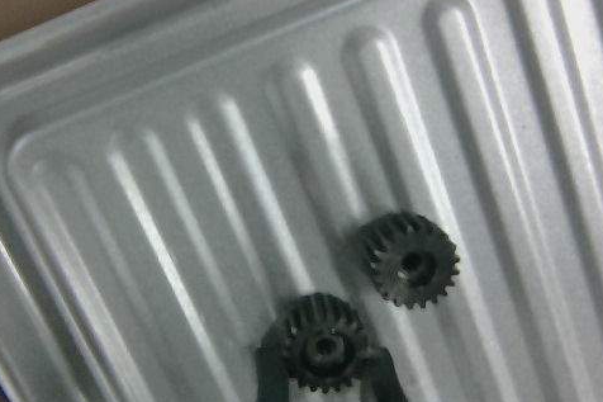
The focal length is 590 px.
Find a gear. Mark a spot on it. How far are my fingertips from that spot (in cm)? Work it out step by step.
Where the fingertips would meet: at (323, 384), depth ≈ 16.0 cm
Gear: at (411, 254), depth ≈ 14.5 cm
Ahead = object depth - fingertip depth = 14.5 - 16.0 = -1.5 cm
Right of the fingertips ≈ 2.0 cm
Down from the fingertips ≈ -3.8 cm
Straight-line distance = √(ahead² + right² + down²) = √((-1.5)² + 2.0² + (-3.8)²) = 4.5 cm
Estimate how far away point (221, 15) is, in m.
0.14
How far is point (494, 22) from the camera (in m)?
0.14
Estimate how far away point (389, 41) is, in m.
0.14
